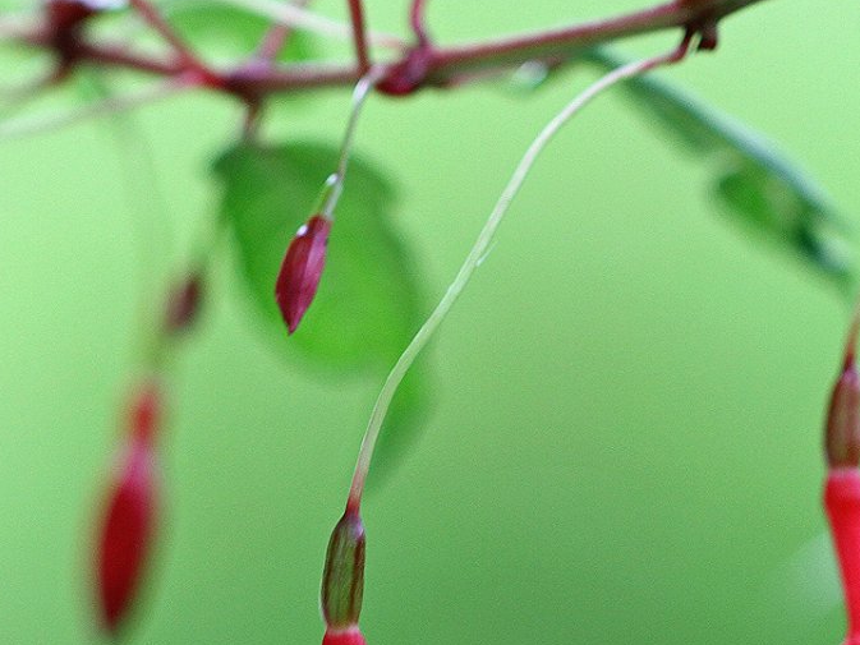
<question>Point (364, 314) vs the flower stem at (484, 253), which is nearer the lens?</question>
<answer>the flower stem at (484, 253)</answer>
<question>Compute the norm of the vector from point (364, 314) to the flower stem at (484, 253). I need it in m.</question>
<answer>0.069 meters</answer>
